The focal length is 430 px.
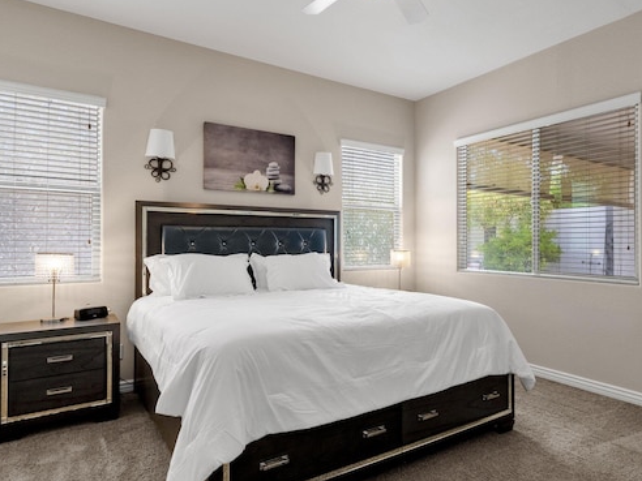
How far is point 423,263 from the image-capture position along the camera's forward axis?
5.08m

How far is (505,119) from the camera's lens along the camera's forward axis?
4.14 metres

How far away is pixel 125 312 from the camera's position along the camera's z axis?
3.56 metres

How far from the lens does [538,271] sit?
3.87 metres

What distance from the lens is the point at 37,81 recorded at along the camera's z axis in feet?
10.6

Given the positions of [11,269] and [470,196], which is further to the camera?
[470,196]

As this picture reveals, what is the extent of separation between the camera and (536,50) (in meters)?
3.78

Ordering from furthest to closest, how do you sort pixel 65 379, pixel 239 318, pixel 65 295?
pixel 65 295, pixel 65 379, pixel 239 318

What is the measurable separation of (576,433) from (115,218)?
3642 mm

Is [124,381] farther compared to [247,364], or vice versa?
[124,381]

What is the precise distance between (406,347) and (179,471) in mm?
1211

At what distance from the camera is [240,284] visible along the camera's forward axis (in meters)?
3.38

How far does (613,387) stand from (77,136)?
463 centimetres

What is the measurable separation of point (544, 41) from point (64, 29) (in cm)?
388

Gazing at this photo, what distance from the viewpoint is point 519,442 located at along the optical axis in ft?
8.21

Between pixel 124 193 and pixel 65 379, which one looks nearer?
pixel 65 379

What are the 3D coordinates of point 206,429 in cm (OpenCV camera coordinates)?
(-44, 74, 169)

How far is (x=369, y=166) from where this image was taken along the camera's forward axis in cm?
496

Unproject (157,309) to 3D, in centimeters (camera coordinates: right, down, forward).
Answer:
(-105, 44, 280)

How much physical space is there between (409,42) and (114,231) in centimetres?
293

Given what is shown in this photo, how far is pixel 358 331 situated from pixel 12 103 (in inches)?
118

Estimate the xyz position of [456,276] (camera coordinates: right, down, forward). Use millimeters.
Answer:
(1498, 403, 4653)

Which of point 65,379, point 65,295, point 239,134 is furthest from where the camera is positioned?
point 239,134
